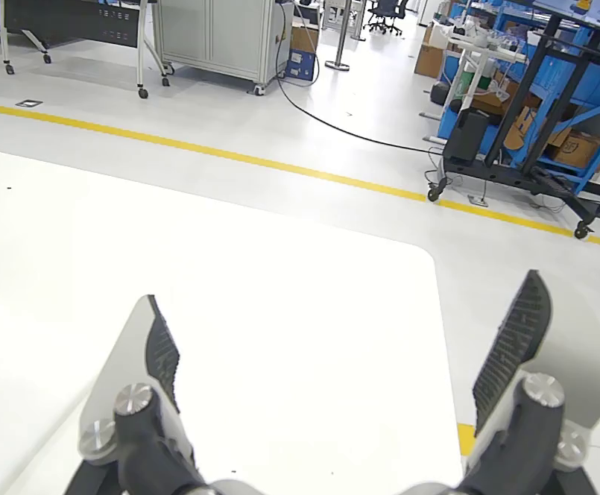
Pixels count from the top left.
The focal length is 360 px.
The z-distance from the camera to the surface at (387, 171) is 231 centimeters.
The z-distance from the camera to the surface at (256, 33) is 292 centimeters.
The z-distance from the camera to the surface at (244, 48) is 300 centimeters.
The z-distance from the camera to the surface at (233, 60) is 306 centimeters.
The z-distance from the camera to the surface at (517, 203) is 220 centimeters.
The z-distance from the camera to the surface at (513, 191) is 233 centimeters.
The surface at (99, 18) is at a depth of 263 centimeters.
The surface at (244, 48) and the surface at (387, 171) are 167 centimeters apart.
